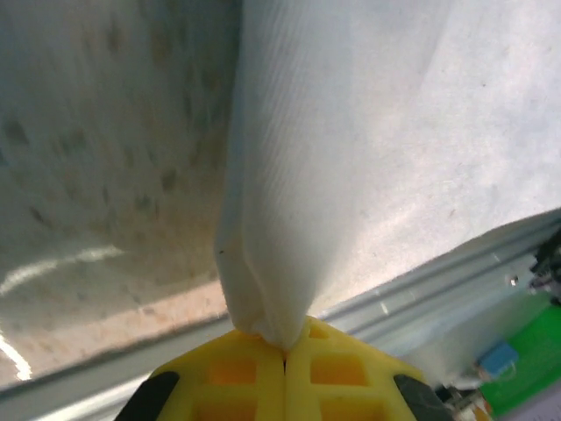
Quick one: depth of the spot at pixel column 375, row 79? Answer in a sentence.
The camera is separated from the spot at pixel column 375, row 79 by 7.7cm.
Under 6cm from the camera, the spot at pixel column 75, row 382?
No.
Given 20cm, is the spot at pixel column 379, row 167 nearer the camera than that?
Yes.
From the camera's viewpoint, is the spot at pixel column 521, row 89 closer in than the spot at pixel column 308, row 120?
No.
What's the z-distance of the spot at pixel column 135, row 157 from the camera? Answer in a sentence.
The spot at pixel column 135, row 157 sits 6.5cm from the camera.
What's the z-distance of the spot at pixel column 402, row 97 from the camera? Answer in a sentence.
Relative to the camera, the spot at pixel column 402, row 97 sits at a depth of 8.7cm.
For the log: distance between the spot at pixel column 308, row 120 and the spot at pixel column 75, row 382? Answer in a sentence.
In the real scene, the spot at pixel column 308, row 120 and the spot at pixel column 75, row 382 are separated by 9.9cm, point to point.
